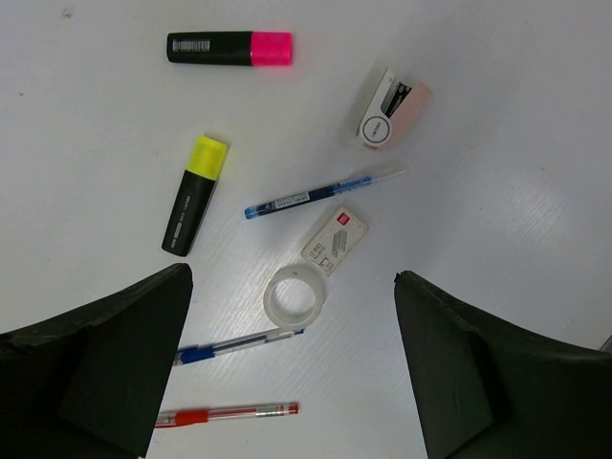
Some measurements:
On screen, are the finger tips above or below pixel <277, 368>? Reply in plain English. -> The finger tips appear above pixel <277, 368> in the image.
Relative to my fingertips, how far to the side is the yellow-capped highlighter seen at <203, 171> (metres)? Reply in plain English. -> The lateral shift required before the jaws line up with the yellow-capped highlighter seen at <203, 171> is 0.081 m left.
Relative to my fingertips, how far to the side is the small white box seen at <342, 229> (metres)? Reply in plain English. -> The lateral shift required before the jaws line up with the small white box seen at <342, 229> is 0.036 m right.
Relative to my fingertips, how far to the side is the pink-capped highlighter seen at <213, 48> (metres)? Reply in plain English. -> The lateral shift required before the jaws line up with the pink-capped highlighter seen at <213, 48> is 0.072 m left.
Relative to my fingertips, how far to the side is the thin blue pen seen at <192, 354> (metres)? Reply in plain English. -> The lateral shift required before the jaws line up with the thin blue pen seen at <192, 354> is 0.096 m left.
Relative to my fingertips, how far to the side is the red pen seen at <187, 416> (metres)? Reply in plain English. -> The lateral shift required before the jaws line up with the red pen seen at <187, 416> is 0.103 m left.
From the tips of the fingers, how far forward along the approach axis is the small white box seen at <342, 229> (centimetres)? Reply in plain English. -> Along where the gripper points, the separation between its tips and the small white box seen at <342, 229> is 11.9 cm.
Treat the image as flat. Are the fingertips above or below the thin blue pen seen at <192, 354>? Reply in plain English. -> In the image, the fingertips are above the thin blue pen seen at <192, 354>.
